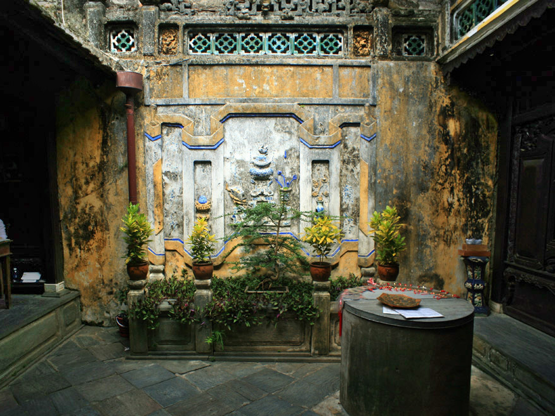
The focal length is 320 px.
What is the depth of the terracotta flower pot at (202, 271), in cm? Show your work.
Edges: (192, 270), (213, 270)
True size ≈ 30.1 cm
Size in pixels = 213 − 192 = 21 px
Distance = focal length × true size ÷ size in pixels = 320 × 30.1 ÷ 21 = 458.7 cm
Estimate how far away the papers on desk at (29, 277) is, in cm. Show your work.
Edges: (21, 277), (40, 277)
True size ≈ 33.4 cm
Size in pixels = 40 − 21 = 19 px
Distance = focal length × true size ÷ size in pixels = 320 × 33.4 ÷ 19 = 562.5 cm
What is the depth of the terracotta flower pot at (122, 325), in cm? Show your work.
Edges: (120, 312), (127, 338)
True size ≈ 40.3 cm
Size in pixels = √((127 − 120)² + (338 − 312)²) = 27 px
Distance = focal length × true size ÷ size in pixels = 320 × 40.3 ÷ 27 = 477.6 cm
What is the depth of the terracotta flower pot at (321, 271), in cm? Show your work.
Edges: (310, 271), (331, 271)
True size ≈ 29.8 cm
Size in pixels = 331 − 310 = 21 px
Distance = focal length × true size ÷ size in pixels = 320 × 29.8 ÷ 21 = 454.1 cm
